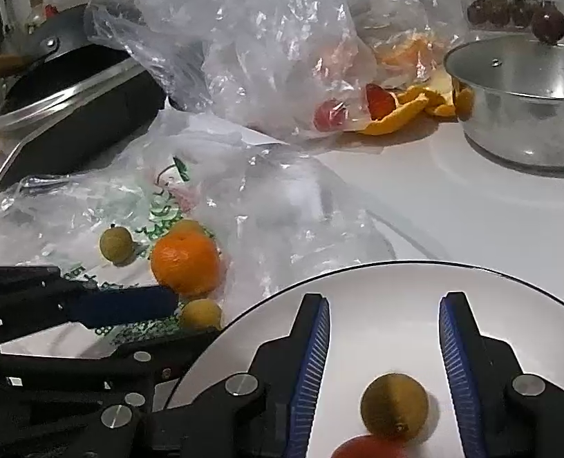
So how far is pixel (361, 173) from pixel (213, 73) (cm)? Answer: Roughly 16.1 cm.
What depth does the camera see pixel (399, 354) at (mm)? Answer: It's about 172 mm away.
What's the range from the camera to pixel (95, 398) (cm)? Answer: Approximately 12.3 cm.
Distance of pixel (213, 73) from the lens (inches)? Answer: That's 14.0 in.
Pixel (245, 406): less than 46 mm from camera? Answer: no
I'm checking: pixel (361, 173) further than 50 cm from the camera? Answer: no
